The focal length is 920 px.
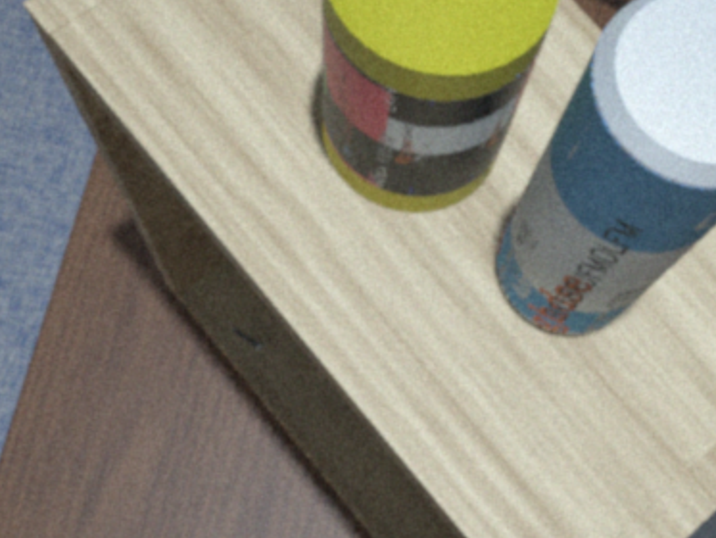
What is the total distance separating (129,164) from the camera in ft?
1.555

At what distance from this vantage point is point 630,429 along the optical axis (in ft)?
1.045

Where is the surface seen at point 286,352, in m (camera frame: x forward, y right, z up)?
(0.647, -0.049, -0.059)

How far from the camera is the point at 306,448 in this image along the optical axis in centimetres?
62.5

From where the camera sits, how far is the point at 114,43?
0.362 meters

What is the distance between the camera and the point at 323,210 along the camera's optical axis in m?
0.342

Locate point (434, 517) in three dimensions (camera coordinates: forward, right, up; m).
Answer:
(0.612, 0.052, -0.168)

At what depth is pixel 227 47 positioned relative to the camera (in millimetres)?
363

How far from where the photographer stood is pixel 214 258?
2.128 feet

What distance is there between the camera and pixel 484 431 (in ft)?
1.039
